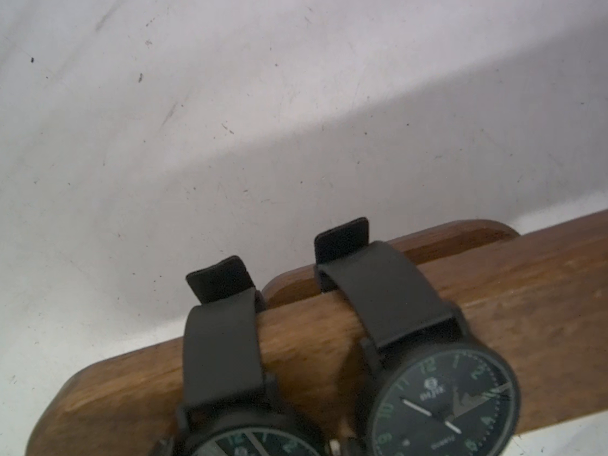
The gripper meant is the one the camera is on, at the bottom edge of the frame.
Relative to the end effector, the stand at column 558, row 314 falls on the right.
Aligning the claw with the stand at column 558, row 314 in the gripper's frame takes 7.4cm right and 3.5cm up.
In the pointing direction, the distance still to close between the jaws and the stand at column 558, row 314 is 1.0cm.
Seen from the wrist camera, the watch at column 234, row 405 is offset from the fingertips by 0.4cm left.
